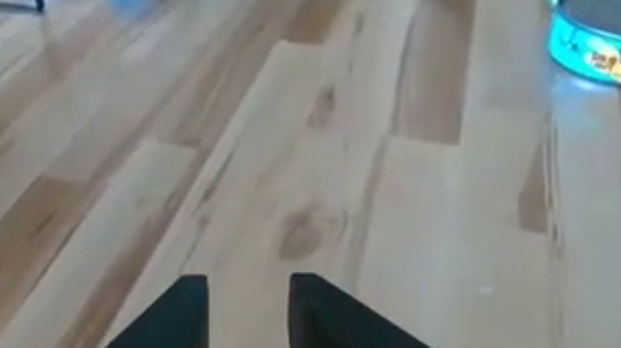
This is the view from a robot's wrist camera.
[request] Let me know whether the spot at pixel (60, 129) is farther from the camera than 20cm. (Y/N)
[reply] Y
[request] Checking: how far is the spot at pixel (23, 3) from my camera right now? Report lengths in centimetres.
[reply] 53.7
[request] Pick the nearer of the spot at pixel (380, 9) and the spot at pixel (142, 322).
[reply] spot at pixel (142, 322)
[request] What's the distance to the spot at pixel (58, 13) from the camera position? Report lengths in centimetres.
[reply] 52.3
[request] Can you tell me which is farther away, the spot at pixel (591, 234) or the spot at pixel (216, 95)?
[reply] spot at pixel (216, 95)
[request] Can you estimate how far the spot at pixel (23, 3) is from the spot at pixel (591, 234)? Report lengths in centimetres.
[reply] 45.8
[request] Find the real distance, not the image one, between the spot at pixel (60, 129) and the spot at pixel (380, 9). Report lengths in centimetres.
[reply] 27.0
